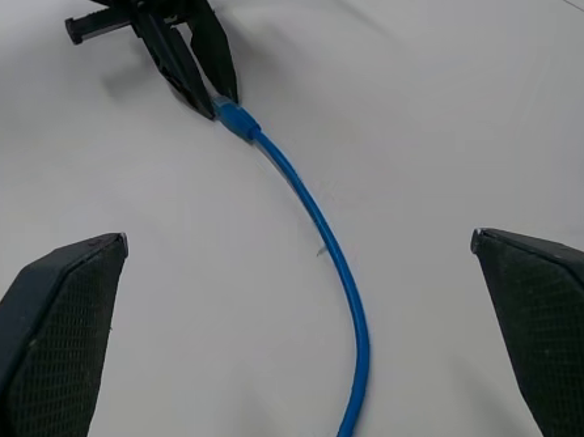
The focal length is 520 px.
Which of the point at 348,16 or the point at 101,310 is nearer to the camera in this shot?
the point at 101,310

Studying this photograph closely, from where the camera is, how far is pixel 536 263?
8.5cm

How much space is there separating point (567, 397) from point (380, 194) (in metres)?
0.170

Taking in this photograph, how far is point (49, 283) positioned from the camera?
71 mm

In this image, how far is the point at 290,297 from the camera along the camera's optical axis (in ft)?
0.695

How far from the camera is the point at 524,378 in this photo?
8.9 cm

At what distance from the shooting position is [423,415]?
0.580ft

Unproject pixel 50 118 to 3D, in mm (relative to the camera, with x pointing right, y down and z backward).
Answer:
(-144, -60, -294)

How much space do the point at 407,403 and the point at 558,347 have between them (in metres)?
0.111

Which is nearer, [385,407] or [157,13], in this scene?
[385,407]

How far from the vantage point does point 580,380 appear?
73mm

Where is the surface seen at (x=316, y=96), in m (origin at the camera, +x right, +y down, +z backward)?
(0.013, -0.069, -0.289)

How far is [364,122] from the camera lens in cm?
27.3

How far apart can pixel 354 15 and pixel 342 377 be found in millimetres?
241

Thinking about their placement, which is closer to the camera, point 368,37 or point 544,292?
point 544,292

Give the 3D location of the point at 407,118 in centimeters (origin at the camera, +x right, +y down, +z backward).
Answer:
(6.0, -5.2, -27.3)

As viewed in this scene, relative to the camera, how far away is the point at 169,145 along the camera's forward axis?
0.894 ft

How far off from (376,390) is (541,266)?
0.115 m

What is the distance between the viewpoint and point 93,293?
8.2cm

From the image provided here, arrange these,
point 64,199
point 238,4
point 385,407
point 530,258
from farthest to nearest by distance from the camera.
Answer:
1. point 238,4
2. point 64,199
3. point 385,407
4. point 530,258

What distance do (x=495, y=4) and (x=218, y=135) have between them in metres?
0.200

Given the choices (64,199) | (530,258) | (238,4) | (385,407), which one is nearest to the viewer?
(530,258)

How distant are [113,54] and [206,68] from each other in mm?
79
